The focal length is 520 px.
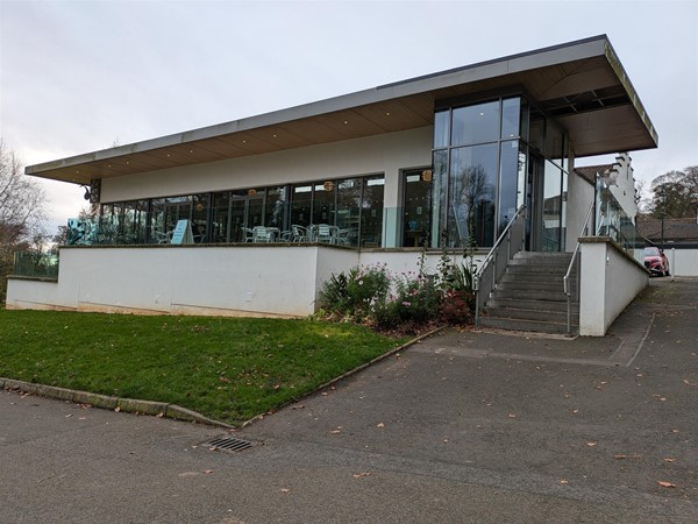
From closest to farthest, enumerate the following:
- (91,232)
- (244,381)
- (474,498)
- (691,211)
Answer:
(474,498) < (244,381) < (91,232) < (691,211)

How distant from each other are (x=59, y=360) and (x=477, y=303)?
818 cm

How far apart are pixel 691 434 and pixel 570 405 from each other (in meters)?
1.28

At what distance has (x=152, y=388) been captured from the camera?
7.25 m

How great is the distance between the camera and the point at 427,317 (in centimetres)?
1112

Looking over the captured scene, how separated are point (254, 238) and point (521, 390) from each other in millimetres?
10174

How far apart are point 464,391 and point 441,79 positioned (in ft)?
29.8

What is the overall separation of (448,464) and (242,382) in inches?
144

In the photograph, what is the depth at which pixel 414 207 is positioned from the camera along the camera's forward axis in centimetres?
1477

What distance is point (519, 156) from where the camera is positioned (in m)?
13.2

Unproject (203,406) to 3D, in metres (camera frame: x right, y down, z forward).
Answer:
(-1.84, 1.83, 6.54)

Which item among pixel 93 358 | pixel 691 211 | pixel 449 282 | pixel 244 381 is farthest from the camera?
pixel 691 211

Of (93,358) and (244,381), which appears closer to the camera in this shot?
(244,381)

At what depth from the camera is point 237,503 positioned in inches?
153

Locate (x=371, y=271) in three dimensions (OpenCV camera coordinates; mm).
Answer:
(536, 234, 12250)

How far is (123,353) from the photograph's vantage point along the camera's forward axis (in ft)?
30.9

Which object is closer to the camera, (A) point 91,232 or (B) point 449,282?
(B) point 449,282

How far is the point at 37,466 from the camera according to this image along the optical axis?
15.6 feet

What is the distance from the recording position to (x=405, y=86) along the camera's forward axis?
45.2 feet

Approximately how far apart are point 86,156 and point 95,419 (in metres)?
19.4

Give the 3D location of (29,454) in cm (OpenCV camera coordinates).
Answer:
(-315, 190, 511)

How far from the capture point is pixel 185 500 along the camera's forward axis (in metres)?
3.94

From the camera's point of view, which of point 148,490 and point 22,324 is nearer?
point 148,490
